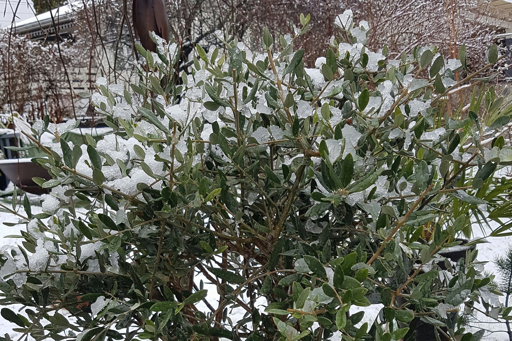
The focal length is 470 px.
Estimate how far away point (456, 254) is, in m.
2.539
